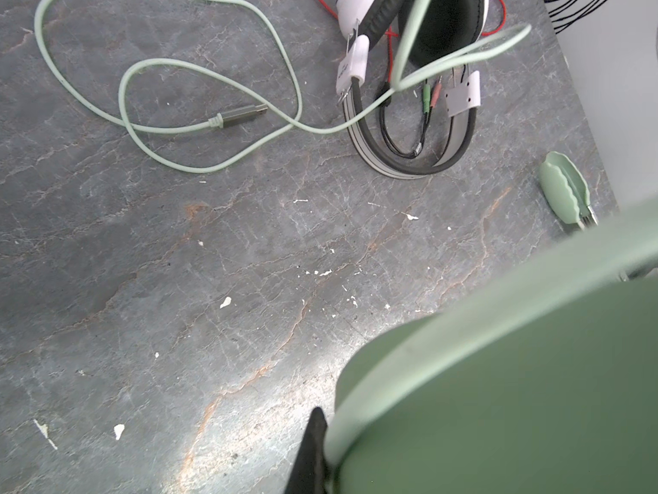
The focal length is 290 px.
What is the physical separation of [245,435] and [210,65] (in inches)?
12.74

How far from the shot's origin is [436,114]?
14.72 inches

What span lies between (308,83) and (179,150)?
0.15 m

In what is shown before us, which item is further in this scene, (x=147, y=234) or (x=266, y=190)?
(x=266, y=190)

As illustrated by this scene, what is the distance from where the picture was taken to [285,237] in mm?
288

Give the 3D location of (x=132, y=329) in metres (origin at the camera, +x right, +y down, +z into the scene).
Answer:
(-0.158, 0.063, 0.236)

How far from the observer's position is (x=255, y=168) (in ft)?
0.94

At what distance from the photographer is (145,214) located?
25.1 cm

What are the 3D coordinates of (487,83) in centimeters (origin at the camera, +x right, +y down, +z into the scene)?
(23.1, -22.1, 41.5)

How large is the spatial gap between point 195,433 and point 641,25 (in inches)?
30.88

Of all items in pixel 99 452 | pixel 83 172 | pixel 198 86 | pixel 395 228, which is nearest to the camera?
pixel 99 452

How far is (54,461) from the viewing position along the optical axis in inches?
8.25

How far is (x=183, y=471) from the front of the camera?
9.19 inches

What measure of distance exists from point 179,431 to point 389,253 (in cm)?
25.0

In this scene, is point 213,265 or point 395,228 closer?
point 213,265

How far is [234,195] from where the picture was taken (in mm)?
277

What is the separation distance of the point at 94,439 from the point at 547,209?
1.888ft

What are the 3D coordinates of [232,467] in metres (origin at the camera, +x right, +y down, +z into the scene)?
(-0.082, 0.177, 0.245)

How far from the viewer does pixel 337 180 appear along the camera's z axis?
12.40 inches

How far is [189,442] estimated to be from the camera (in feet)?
0.78

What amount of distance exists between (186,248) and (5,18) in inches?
8.36

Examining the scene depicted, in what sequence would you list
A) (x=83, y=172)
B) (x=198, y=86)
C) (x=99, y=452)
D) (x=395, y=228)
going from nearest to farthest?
1. (x=99, y=452)
2. (x=83, y=172)
3. (x=198, y=86)
4. (x=395, y=228)

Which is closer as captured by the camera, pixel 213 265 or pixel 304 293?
pixel 213 265
